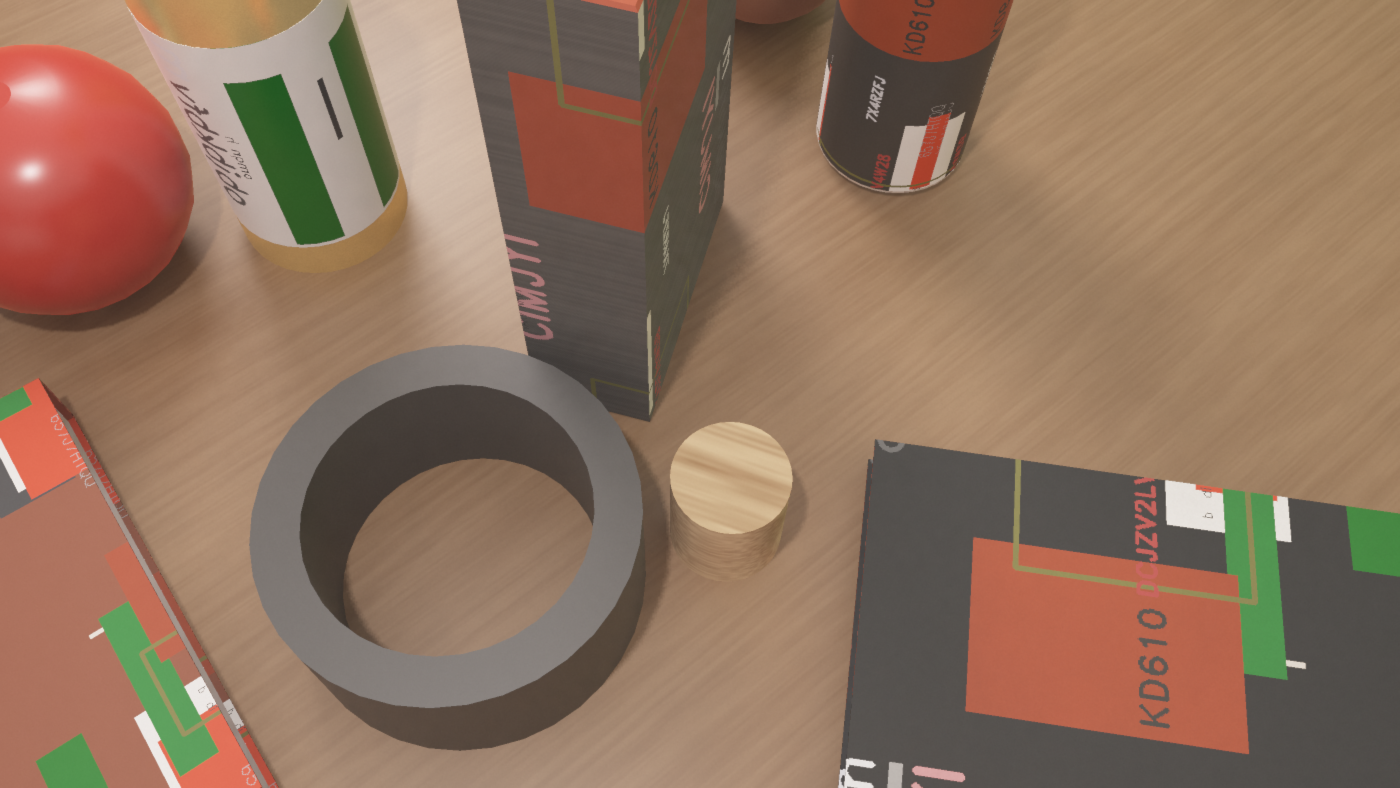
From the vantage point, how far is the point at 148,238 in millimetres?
369

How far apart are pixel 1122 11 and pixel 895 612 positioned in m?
0.270

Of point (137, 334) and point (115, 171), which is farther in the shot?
point (137, 334)

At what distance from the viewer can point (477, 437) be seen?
367 millimetres

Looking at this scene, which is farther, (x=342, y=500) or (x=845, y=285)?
(x=845, y=285)

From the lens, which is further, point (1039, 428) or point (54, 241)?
point (1039, 428)

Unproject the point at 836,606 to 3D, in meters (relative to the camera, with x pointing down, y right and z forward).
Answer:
(0.062, 0.040, 0.360)

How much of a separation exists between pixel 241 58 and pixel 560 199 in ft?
0.329

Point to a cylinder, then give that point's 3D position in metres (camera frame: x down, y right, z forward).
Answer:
(728, 500), at (0.029, 0.008, 0.334)

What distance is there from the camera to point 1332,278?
0.419 metres

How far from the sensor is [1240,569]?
13.87 inches

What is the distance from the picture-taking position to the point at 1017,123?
0.448 m

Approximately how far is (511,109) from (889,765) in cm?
19.2

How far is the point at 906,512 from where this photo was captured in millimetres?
358

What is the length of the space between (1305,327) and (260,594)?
33.6cm

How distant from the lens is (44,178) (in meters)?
0.343

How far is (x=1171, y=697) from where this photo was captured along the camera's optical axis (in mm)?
335

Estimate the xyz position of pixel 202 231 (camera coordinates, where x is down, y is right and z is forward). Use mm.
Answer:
(-55, -169, 417)
